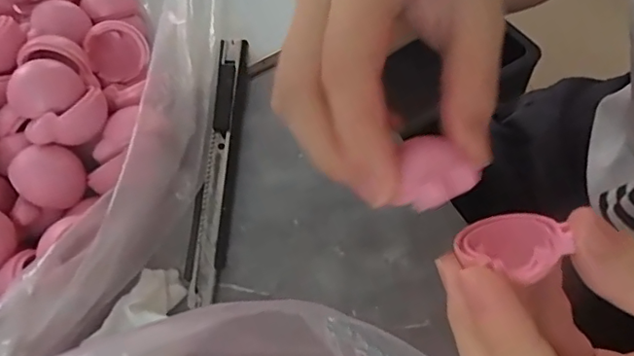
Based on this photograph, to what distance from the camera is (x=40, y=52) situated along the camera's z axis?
227mm

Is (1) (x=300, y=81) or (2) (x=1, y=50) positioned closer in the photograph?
(1) (x=300, y=81)

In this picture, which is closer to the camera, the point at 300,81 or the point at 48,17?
the point at 300,81

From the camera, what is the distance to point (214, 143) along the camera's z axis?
0.246 metres

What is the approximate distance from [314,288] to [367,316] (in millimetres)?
24

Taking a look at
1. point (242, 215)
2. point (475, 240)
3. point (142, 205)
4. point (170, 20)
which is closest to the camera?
point (475, 240)

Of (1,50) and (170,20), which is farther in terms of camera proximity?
(170,20)

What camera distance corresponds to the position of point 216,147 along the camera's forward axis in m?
0.246

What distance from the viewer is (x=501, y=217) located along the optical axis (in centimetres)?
17.0

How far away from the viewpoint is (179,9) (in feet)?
0.902

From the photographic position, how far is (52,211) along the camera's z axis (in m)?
0.217

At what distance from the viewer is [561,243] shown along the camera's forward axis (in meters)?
0.155

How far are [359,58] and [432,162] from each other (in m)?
0.039

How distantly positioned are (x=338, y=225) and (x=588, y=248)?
105 mm

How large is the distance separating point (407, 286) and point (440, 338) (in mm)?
24

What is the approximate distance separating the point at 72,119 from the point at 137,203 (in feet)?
0.143

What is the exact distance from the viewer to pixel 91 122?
8.76 inches

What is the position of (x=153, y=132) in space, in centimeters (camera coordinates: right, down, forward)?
(-6.8, -1.9, 22.5)

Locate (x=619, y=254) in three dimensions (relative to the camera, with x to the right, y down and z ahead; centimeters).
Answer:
(8.4, 2.1, 15.0)

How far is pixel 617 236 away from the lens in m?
0.151

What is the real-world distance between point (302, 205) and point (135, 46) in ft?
0.367

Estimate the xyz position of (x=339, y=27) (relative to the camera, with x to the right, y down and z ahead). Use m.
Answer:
(0.007, -0.048, 0.172)

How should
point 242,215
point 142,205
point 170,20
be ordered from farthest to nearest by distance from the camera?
point 170,20 → point 242,215 → point 142,205
